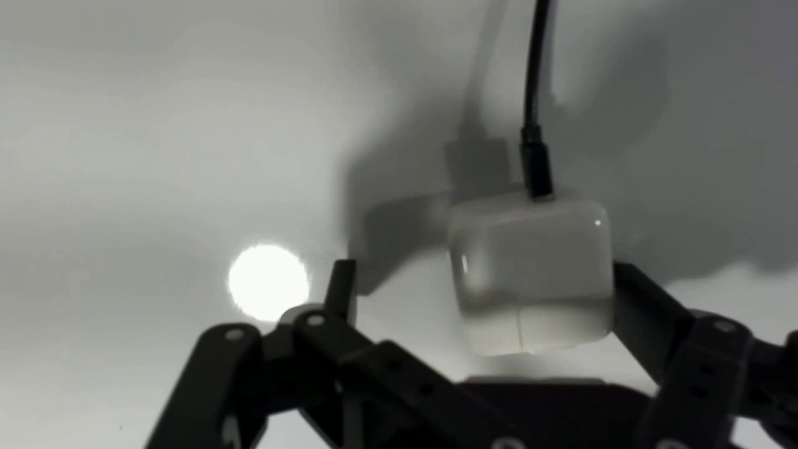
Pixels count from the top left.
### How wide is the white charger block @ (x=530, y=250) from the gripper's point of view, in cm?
4.5 centimetres

